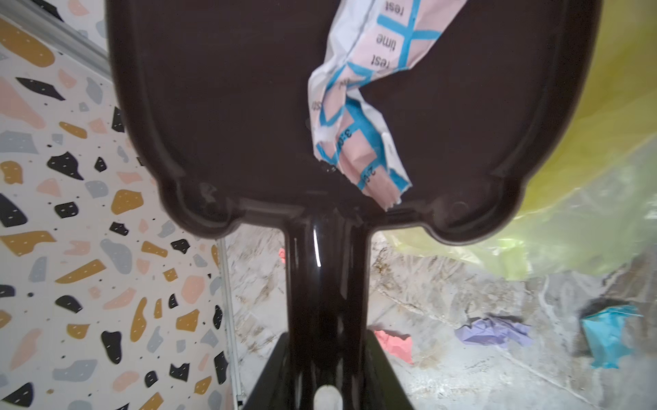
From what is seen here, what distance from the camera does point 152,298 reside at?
0.430 metres

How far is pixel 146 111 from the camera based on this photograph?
3.37 inches

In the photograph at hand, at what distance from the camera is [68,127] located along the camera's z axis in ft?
1.260

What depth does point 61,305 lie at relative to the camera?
0.323 meters

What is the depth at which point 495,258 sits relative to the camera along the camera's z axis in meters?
0.186

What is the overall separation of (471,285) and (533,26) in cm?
34.8

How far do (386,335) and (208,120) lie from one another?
38.9 cm

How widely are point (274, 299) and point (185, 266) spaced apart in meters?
0.215

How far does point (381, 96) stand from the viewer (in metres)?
0.088

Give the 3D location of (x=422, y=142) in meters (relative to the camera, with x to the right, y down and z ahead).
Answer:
(0.038, -0.027, 0.089)

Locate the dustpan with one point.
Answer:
(231,106)

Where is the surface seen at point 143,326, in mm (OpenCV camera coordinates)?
(-317, 179, 404)

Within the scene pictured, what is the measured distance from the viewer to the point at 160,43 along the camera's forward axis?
0.282 ft

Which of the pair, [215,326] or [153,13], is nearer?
[153,13]

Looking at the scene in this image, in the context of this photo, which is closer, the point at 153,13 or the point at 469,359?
the point at 153,13

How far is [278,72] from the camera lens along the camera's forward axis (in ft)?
0.287

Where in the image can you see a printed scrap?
[355,135]

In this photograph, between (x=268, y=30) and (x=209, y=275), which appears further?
(x=209, y=275)

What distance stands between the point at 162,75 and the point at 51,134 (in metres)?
0.464
